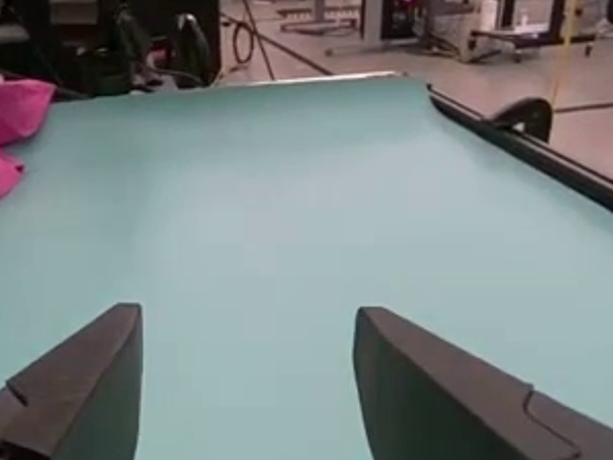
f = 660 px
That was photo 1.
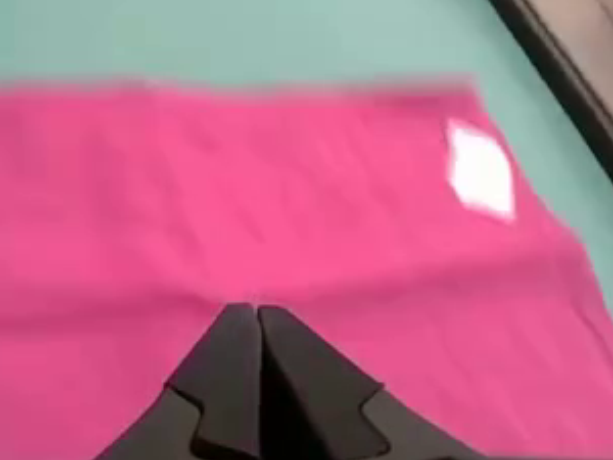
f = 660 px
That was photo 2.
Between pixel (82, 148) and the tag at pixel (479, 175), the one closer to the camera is pixel (82, 148).
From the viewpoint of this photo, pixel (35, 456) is 0.23 m away.
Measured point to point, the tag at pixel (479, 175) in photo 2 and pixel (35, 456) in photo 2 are 0.31 m apart.
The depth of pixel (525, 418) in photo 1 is 0.07 m.
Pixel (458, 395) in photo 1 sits 0.08 m from the camera.
